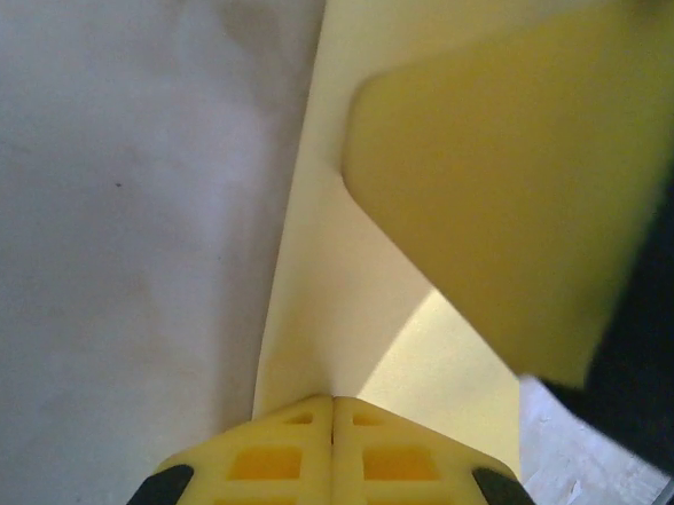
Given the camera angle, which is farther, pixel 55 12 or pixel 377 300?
pixel 377 300

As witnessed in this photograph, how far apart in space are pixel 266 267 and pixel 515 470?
0.461 ft

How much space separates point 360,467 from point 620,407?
1.50 inches

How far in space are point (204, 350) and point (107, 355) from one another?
0.048 ft

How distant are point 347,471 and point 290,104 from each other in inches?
2.19

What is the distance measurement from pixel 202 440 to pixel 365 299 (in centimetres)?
3.9

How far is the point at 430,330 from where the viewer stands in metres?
0.107

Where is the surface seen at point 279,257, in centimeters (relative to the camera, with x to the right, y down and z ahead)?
(-1.0, 0.1, 7.7)

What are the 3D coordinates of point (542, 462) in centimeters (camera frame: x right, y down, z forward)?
(8.3, 8.5, 18.1)

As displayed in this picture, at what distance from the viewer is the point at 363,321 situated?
92 mm

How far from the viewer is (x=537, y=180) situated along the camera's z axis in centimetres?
3.7

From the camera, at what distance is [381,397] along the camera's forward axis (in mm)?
103

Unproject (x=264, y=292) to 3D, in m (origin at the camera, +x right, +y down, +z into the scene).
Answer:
(-0.012, 0.007, 0.077)

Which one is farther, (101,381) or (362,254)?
(362,254)

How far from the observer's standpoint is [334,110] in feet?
0.246

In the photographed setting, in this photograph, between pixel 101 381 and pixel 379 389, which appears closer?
pixel 101 381

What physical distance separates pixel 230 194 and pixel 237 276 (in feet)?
0.044

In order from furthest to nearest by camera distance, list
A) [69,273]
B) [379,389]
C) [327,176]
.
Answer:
[379,389] > [327,176] > [69,273]

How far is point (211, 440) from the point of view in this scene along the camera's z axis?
0.070 meters

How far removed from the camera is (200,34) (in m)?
0.061

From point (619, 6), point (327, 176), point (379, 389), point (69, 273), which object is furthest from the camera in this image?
point (379, 389)

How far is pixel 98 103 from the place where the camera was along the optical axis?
0.180 feet

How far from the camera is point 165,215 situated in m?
0.063
